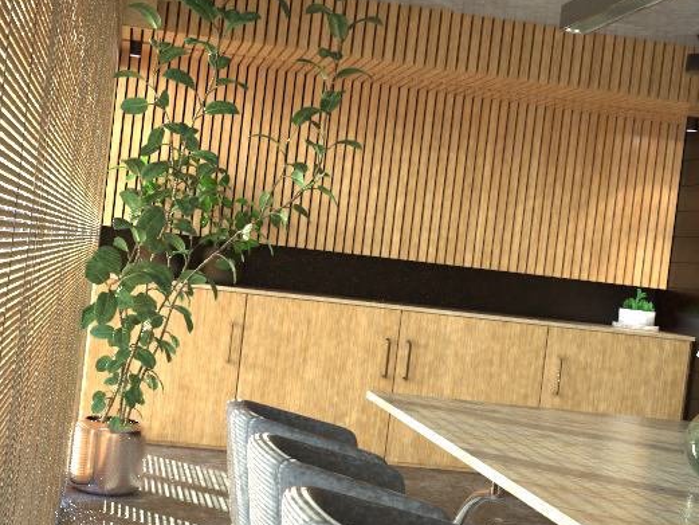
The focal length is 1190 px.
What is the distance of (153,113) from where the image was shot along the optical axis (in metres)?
9.82

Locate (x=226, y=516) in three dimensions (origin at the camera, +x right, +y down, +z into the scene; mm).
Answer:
(-727, 1494, 6949)

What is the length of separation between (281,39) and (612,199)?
3.42m

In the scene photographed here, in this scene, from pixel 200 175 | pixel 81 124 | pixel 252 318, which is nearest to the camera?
pixel 81 124

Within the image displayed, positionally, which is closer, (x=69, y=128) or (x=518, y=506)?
(x=69, y=128)

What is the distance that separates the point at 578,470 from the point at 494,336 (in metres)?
5.35

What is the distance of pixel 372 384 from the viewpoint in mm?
9402

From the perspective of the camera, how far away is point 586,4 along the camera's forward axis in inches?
234

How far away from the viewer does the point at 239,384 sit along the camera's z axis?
920cm

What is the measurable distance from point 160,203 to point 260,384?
67.7 inches

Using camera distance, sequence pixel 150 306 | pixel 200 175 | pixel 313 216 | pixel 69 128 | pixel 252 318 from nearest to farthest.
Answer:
pixel 69 128
pixel 150 306
pixel 200 175
pixel 252 318
pixel 313 216

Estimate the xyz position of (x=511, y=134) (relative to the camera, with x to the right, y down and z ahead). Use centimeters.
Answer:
(137, -108, 1020)

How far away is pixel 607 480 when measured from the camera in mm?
4107

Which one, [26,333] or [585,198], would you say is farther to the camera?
[585,198]

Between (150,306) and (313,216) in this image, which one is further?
(313,216)

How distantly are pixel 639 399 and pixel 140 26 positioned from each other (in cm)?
496

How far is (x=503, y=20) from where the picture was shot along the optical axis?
355 inches

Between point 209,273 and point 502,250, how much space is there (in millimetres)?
2570

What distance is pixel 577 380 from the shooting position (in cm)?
972

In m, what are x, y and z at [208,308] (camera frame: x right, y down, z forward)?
(-1.09, 0.35, 9.14)

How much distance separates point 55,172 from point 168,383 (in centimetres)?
626

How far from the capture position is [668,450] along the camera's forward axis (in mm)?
5100

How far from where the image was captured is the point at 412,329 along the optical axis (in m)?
9.45
